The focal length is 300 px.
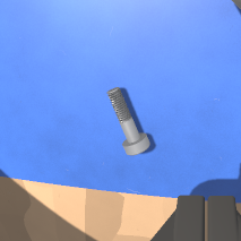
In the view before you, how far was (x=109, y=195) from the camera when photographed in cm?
20.5

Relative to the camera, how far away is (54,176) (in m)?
0.211

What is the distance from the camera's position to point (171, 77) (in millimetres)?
162

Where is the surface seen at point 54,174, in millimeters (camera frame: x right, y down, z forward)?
(-48, 37, 210)

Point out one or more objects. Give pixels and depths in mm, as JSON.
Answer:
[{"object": "bolt", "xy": [134, 138], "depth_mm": 170}]

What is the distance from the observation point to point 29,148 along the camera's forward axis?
0.207 meters

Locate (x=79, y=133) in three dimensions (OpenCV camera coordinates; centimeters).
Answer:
(-2.6, 0.7, 19.1)

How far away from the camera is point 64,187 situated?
21.3 cm

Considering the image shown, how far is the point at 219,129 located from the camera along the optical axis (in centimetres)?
16.5

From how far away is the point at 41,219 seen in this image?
0.770ft

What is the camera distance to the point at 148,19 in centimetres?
15.3
